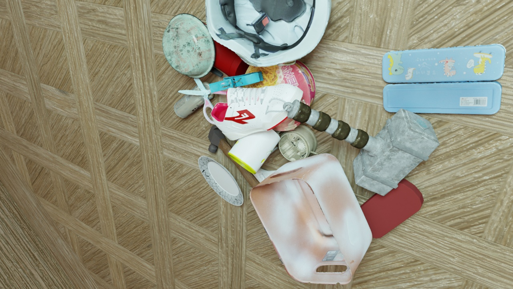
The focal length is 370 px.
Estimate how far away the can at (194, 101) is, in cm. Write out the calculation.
Opposite edges: (175, 113), (209, 87)
True size ≈ 12.3 cm
Size in the image = sqrt((209 - 175)^2 + (113 - 87)^2) = 43 px
Depth = focal length * true size / size in the image = 370 * 12.3 / 43 = 105.8 cm
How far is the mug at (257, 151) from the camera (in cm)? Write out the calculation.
Opposite edges: (272, 129), (243, 167)
True size ≈ 11.4 cm
Size in the image = sqrt((272 - 243)^2 + (167 - 129)^2) = 48 px
Depth = focal length * true size / size in the image = 370 * 11.4 / 48 = 87.9 cm
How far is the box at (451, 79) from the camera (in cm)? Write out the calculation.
Opposite edges: (382, 75), (502, 75)
True size ≈ 22.8 cm
Size in the image = 502 - 382 = 120 px
Depth = focal length * true size / size in the image = 370 * 22.8 / 120 = 70.3 cm
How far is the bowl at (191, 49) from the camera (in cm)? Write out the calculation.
Opposite edges: (189, 14), (189, 76)
True size ≈ 15.2 cm
Size in the image = 76 - 14 = 62 px
Depth = focal length * true size / size in the image = 370 * 15.2 / 62 = 90.7 cm
